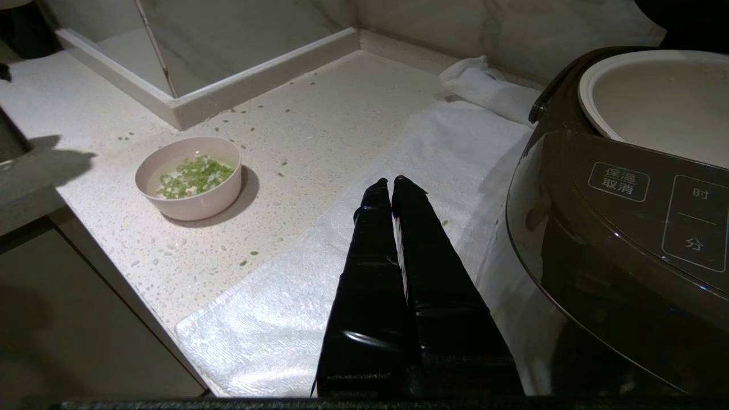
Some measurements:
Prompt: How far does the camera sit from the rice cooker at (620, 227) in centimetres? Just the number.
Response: 14.3

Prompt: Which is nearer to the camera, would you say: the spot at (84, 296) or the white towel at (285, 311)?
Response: white towel at (285, 311)

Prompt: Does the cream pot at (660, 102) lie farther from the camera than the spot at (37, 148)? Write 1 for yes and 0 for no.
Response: 0

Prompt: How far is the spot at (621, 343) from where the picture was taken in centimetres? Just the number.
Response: 14.9

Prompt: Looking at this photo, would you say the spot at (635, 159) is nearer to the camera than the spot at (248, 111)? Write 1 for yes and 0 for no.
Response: 1

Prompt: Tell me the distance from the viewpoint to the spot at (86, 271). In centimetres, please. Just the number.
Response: 59.8

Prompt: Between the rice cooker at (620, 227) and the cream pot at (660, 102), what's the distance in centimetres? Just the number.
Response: 29.0

